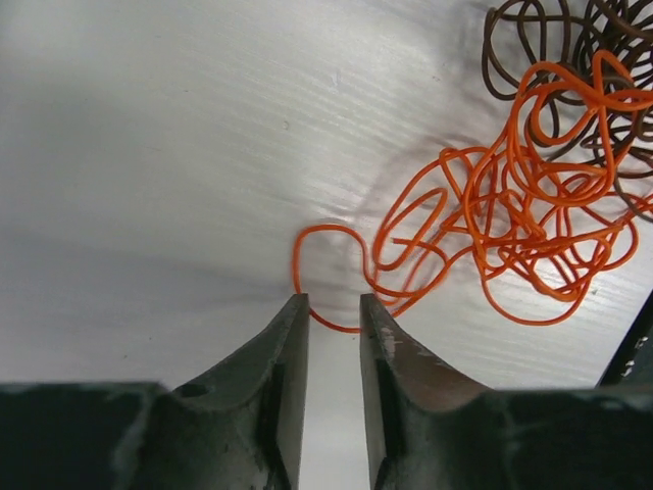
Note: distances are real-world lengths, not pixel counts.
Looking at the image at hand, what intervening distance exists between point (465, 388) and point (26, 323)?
135mm

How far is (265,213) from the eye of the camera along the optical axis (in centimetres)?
14.5

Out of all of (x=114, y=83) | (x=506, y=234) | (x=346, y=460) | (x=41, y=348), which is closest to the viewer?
(x=114, y=83)

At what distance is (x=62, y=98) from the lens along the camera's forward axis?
4.78 inches

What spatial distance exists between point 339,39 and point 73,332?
0.12 metres

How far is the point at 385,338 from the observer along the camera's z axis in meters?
0.10

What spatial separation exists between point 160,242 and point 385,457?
0.330ft

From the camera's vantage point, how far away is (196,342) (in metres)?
0.15

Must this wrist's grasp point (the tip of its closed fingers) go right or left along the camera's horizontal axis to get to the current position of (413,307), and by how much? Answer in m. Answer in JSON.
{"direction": "right", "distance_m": 0.032}

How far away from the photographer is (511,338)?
19.0 centimetres

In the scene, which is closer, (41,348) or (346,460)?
(41,348)

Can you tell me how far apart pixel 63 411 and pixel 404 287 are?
143 millimetres

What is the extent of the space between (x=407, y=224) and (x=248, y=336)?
0.07 meters

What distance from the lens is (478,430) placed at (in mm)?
34

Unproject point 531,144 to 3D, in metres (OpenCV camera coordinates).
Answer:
(0.070, -0.034, 0.147)

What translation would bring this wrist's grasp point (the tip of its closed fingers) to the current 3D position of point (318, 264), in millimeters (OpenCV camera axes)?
(-5, -12, 7)

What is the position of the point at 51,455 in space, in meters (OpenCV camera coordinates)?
(-0.019, 0.015, 0.031)

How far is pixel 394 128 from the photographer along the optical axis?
145 mm

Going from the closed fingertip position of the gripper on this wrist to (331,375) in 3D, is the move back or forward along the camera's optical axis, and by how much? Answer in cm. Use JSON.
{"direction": "forward", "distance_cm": 2.5}

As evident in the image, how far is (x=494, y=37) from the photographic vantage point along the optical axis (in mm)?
142

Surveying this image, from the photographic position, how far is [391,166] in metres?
0.15

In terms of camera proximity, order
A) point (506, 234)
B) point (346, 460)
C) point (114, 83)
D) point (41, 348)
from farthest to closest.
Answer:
1. point (346, 460)
2. point (506, 234)
3. point (41, 348)
4. point (114, 83)

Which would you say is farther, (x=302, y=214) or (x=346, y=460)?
(x=346, y=460)

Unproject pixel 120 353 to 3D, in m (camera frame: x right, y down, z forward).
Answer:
(-0.069, 0.037, 0.150)

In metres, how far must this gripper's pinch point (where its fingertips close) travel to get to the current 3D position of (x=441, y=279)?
0.05

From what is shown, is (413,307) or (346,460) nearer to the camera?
(413,307)

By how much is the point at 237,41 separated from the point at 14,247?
89 millimetres
